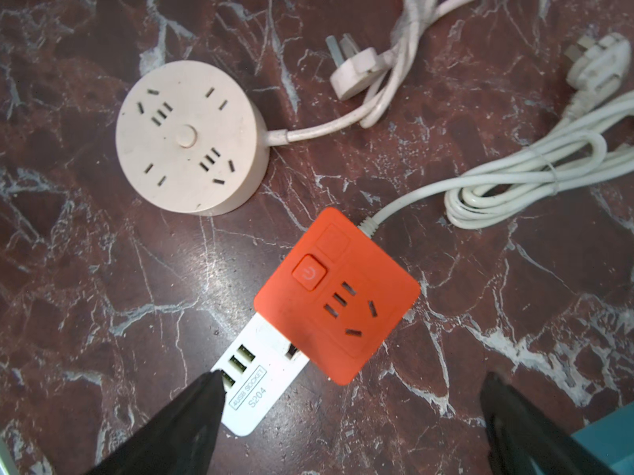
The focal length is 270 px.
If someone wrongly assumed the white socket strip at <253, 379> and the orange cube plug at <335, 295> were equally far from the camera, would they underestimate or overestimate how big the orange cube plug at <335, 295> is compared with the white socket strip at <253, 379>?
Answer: overestimate
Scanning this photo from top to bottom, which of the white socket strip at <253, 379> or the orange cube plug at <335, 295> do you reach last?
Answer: the white socket strip
